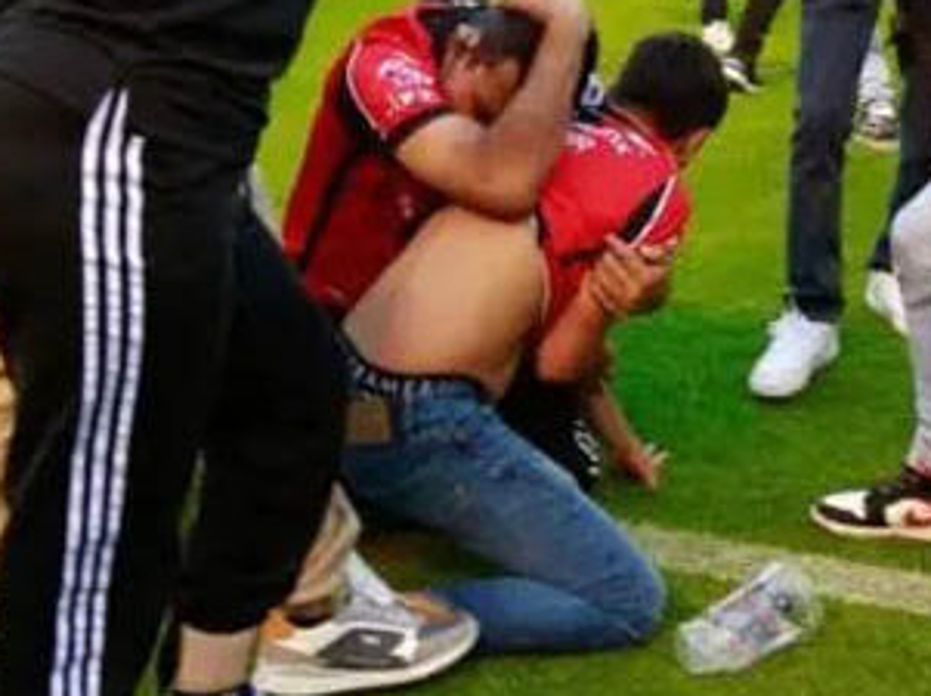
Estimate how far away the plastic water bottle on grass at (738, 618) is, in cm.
352.7
